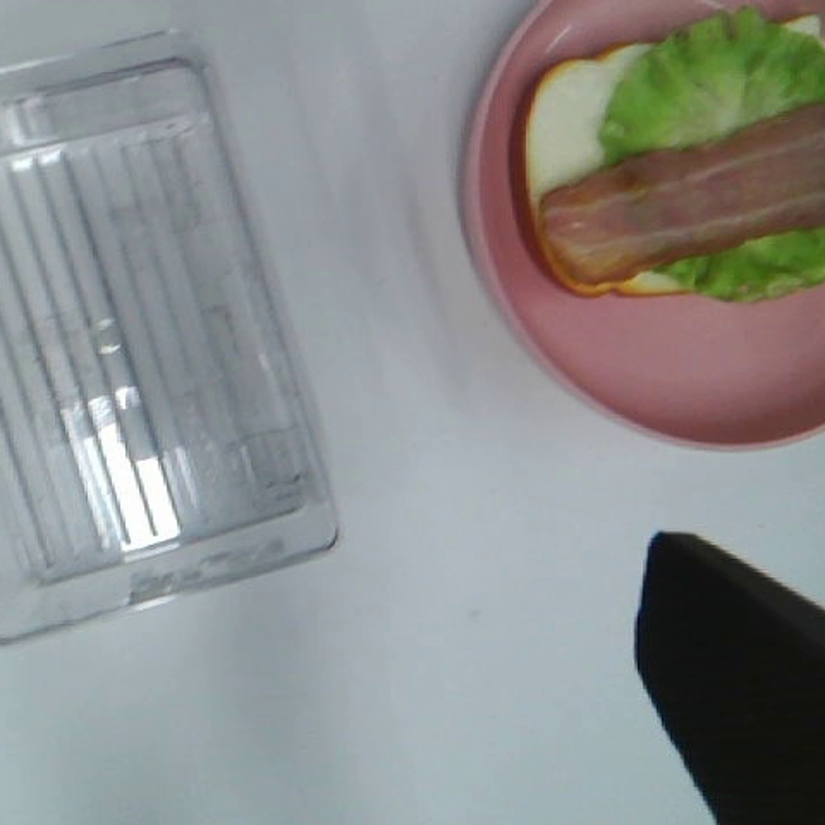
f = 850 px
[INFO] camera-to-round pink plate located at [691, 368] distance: 14.4 in
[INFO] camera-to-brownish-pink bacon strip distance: 13.0 in
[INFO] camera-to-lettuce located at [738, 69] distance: 13.4 in
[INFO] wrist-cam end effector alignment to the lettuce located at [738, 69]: right by 6.9 in; up by 2.6 in
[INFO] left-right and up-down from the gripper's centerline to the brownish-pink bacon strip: right by 5.6 in; up by 0.6 in
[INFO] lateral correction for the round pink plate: right by 6.7 in
